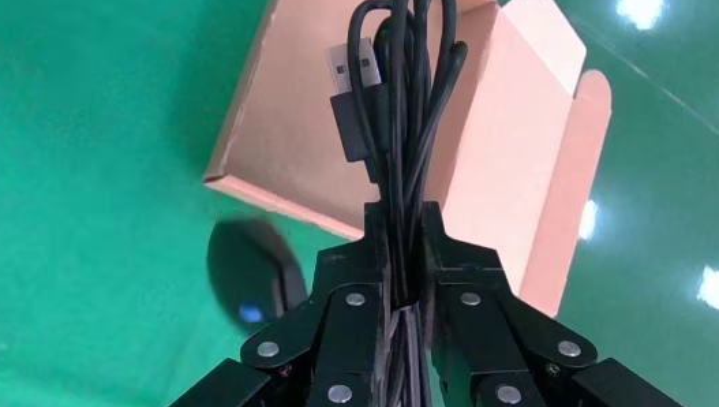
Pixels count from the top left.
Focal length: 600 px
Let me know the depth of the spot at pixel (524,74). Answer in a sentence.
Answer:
The spot at pixel (524,74) sits about 21.7 inches away.
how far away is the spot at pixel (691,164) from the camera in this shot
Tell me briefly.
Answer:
Depth: 27.6 inches.
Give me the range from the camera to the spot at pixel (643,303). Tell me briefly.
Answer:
Roughly 26.2 inches.
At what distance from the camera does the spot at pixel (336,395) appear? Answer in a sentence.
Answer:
The camera is 3.4 inches from the spot at pixel (336,395).
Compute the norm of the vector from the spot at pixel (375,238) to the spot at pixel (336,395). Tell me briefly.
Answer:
Roughly 2.2 inches in a straight line.
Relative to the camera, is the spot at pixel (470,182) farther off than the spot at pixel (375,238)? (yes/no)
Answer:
yes
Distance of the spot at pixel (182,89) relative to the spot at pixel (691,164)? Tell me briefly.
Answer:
Somewhere around 23.2 inches.
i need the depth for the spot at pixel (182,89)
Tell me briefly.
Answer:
About 16.8 inches from the camera.
